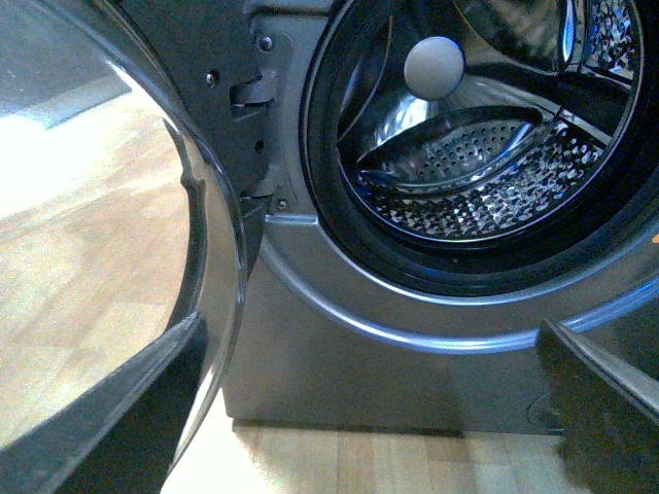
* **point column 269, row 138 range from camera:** 36.3 centimetres
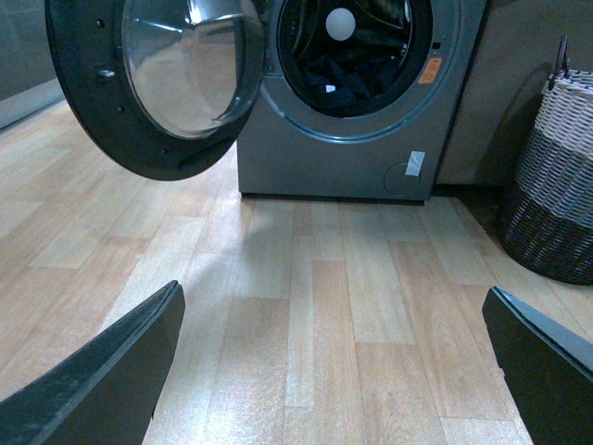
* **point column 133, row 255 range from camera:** 91.8 centimetres
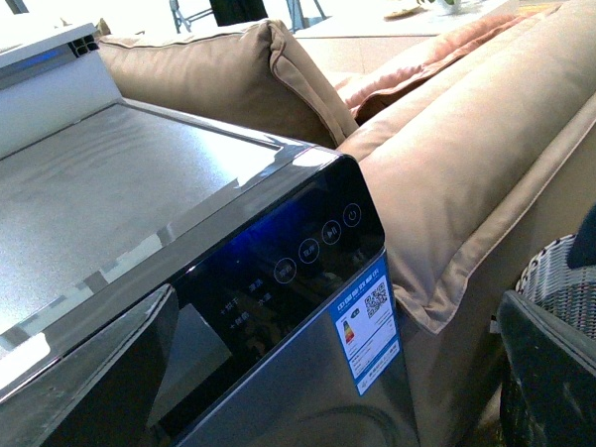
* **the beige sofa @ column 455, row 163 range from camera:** 48.1 centimetres
